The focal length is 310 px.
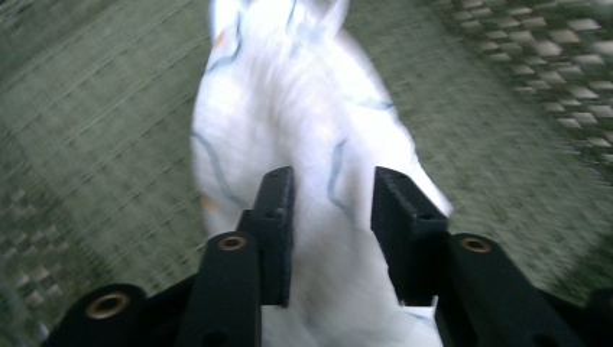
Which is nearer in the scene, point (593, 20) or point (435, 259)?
point (435, 259)

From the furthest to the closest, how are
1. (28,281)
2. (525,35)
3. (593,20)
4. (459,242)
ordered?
(28,281)
(525,35)
(593,20)
(459,242)

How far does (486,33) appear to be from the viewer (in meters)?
0.176

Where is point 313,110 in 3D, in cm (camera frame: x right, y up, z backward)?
(0.4, 2.8, -14.3)

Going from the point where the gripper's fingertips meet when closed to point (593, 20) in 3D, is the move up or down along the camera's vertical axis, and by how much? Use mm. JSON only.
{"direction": "up", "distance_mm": 69}

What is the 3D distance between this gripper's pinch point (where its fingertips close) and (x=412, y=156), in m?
0.082

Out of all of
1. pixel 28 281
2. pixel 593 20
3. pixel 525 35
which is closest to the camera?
pixel 593 20

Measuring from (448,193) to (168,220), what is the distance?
0.539ft

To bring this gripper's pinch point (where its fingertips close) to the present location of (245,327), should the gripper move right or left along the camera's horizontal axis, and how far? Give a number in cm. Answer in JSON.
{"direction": "left", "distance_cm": 2.0}

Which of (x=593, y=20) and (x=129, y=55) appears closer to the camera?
(x=593, y=20)

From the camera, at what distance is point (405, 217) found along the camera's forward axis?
0.077 metres

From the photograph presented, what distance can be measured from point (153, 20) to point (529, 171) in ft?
0.813

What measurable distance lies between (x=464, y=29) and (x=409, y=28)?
0.104ft

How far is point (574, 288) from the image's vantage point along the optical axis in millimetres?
172

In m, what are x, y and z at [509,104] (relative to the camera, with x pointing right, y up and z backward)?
(0.121, 0.040, -0.184)

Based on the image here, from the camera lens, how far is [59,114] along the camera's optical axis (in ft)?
0.639

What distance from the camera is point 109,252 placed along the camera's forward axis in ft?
0.598

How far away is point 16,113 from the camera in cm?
19.6

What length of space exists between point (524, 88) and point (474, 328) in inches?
7.11

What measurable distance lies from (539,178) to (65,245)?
0.280m

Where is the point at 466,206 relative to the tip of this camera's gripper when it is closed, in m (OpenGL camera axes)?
(0.082, -0.012, -0.066)

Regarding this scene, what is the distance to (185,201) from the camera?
0.185m

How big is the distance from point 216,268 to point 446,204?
154mm

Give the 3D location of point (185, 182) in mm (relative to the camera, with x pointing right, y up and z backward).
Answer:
(-71, -6, -187)

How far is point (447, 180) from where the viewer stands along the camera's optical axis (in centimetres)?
18.1

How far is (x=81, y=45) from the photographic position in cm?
20.0

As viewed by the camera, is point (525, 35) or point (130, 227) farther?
point (130, 227)
